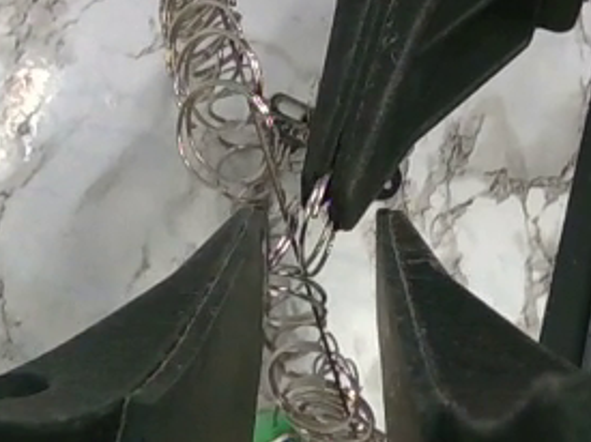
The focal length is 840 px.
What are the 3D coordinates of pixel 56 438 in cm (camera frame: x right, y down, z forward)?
(-1.3, 1.2, 4.9)

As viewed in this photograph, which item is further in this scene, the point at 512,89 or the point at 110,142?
the point at 512,89

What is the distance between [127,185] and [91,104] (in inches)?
1.27

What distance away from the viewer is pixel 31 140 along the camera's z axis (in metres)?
0.28

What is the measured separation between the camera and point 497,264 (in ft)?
1.16

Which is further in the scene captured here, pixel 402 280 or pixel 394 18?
pixel 394 18

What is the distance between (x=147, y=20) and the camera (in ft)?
1.04

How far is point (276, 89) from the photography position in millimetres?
334

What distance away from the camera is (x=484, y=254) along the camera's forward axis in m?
0.35

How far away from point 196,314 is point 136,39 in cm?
23.4

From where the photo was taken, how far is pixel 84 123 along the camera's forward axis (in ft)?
0.96

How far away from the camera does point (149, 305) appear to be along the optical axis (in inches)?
4.02

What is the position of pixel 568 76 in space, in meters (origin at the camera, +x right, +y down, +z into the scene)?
(0.139, -0.074, 0.416)

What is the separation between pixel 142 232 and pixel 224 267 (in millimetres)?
180

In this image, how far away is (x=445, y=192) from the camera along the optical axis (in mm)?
354

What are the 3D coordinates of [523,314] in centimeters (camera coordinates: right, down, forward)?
(9.5, 3.8, 35.0)

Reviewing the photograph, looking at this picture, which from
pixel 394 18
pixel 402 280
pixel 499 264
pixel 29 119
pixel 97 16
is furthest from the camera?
pixel 499 264

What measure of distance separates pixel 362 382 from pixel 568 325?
11.1cm

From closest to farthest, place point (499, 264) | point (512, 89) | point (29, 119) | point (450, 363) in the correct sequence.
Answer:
point (450, 363) → point (29, 119) → point (499, 264) → point (512, 89)

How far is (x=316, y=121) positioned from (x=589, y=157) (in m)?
0.28

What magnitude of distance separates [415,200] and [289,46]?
82 mm

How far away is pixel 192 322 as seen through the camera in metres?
0.10

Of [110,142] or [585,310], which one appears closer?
[110,142]
